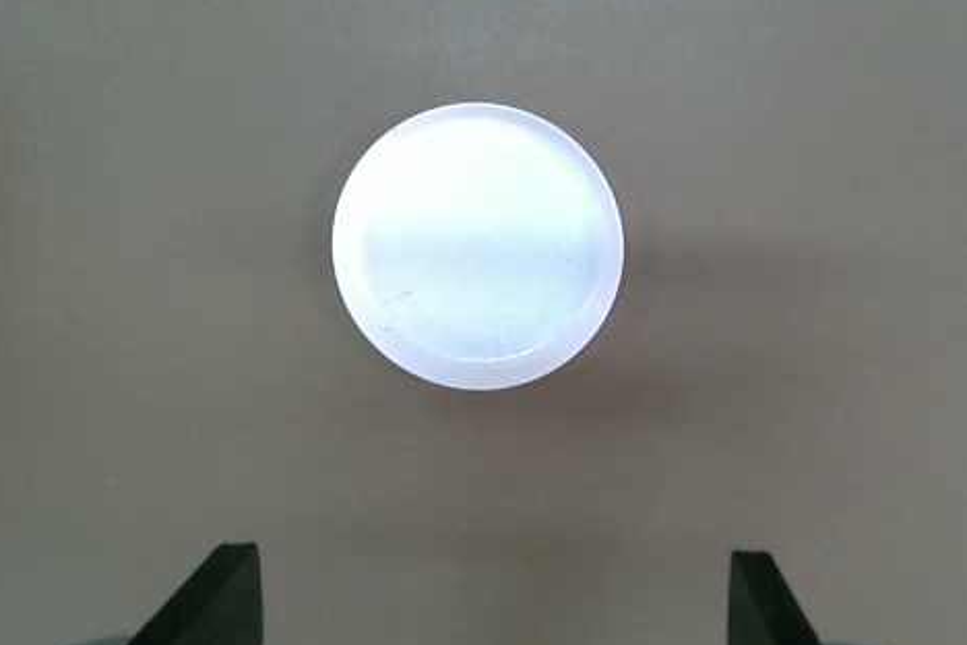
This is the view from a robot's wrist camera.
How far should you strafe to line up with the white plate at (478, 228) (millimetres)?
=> left 35 millimetres
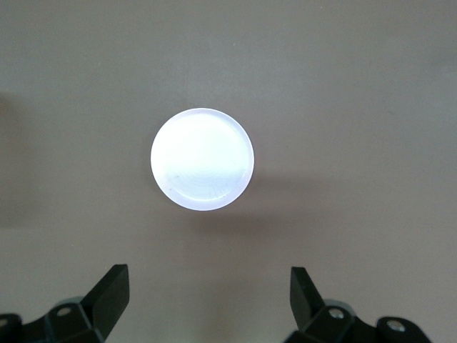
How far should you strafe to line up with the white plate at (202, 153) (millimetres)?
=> left 37 millimetres
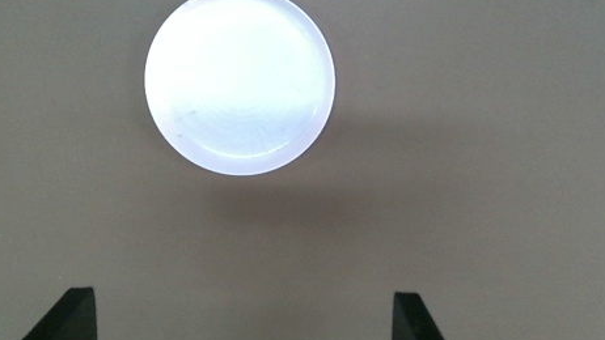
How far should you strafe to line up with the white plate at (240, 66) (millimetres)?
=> left 27 millimetres
